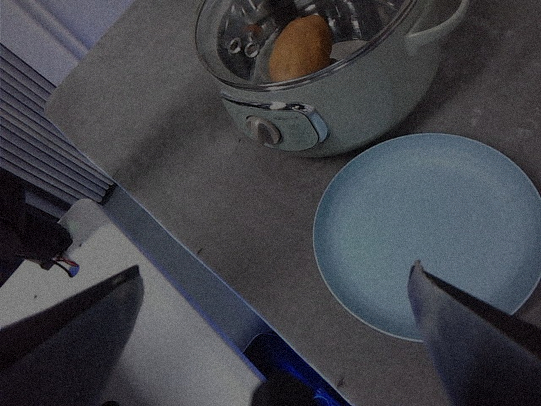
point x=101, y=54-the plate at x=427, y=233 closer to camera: The plate at x=427, y=233.
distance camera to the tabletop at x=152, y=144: 0.58 m.
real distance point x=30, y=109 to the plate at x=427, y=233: 1.46 m.
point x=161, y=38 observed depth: 0.70 m.
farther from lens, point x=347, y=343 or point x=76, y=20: Point x=76, y=20.
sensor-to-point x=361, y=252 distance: 0.38 m.
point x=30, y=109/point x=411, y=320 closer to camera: Point x=411, y=320.
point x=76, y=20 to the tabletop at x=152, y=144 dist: 0.99 m.
